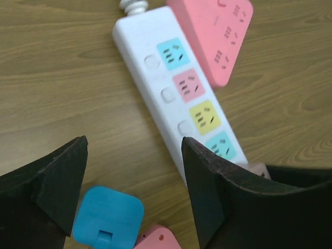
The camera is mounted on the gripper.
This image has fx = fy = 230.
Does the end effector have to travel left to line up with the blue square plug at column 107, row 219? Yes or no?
yes
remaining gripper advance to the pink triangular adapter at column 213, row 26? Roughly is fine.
19 centimetres along the approach axis.
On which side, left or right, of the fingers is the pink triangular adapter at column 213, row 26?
It's right for the pink triangular adapter at column 213, row 26.
